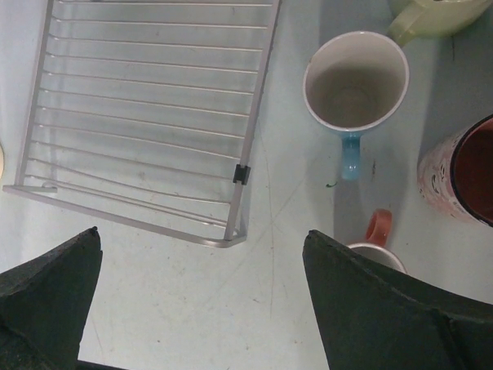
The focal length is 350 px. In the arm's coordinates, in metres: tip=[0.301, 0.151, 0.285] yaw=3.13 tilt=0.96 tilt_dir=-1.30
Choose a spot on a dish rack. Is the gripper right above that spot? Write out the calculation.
Dish rack: pixel (153, 65)
Where the gripper would land: (290, 214)
Error right in the picture ≈ -0.178 m
Error up in the picture ≈ 0.195 m
Picture right, in the arm's axes = (cos(yaw), sin(yaw)) = (cos(3.13), sin(3.13)) = (-1.000, 0.012)
Picture up, in the arm's axes = (-sin(yaw), cos(yaw)) = (-0.012, -1.000)
Move = error right * picture right + error up * picture up = -0.178 * (-1.000, 0.012) + 0.195 * (-0.012, -1.000) = (0.176, -0.197) m
New position = tip + move = (0.301, 0.151) + (0.176, -0.197) = (0.477, -0.046) m
Length of the move = sqrt(0.176^2 + (-0.197)^2) = 0.264 m
Lined up (within 0.02 m)? 0.264 >= 0.02, so no
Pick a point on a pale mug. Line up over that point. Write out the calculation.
Pale mug: pixel (427, 18)
Where the gripper would land: (290, 214)
Error right in the picture ≈ 0.126 m
Error up in the picture ≈ 0.175 m
Picture right, in the arm's axes = (cos(yaw), sin(yaw)) = (cos(3.13), sin(3.13)) = (-1.000, 0.012)
Picture up, in the arm's axes = (-sin(yaw), cos(yaw)) = (-0.012, -1.000)
Move = error right * picture right + error up * picture up = 0.126 * (-1.000, 0.012) + 0.175 * (-0.012, -1.000) = (-0.128, -0.173) m
New position = tip + move = (0.301, 0.151) + (-0.128, -0.173) = (0.173, -0.022) m
Length of the move = sqrt((-0.128)^2 + (-0.173)^2) = 0.215 m
Lined up before the move (within 0.02 m)? 0.215 >= 0.02, so no
